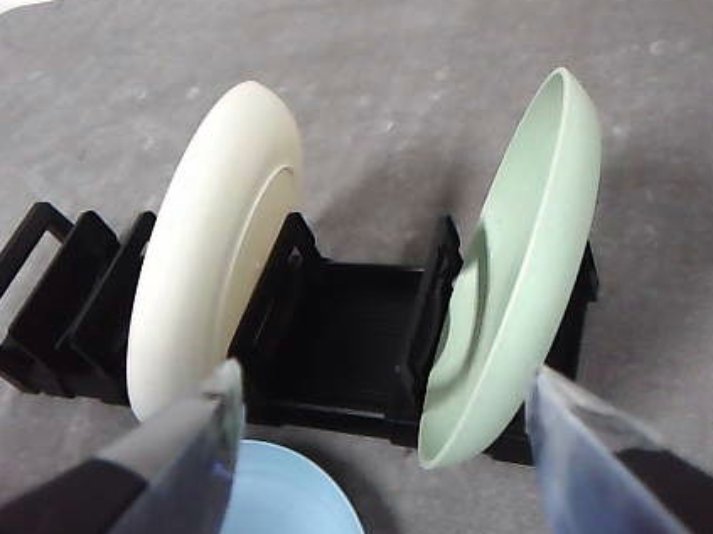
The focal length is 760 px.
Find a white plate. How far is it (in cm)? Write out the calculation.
Position in the image: (233, 189)
Opposite edges: (131, 408), (279, 100)
Span in the image = sqrt((279 - 131)^2 + (408 - 100)^2) = 342 px
Physical span ≈ 17.4 cm
Distance = focal length * physical span / span in the image = 760 * 17.4 / 342 = 38.7 cm
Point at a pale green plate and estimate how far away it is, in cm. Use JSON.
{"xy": [526, 251], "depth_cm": 27.7}
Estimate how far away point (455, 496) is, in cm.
40.6
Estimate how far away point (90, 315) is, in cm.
48.1
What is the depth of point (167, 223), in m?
0.330
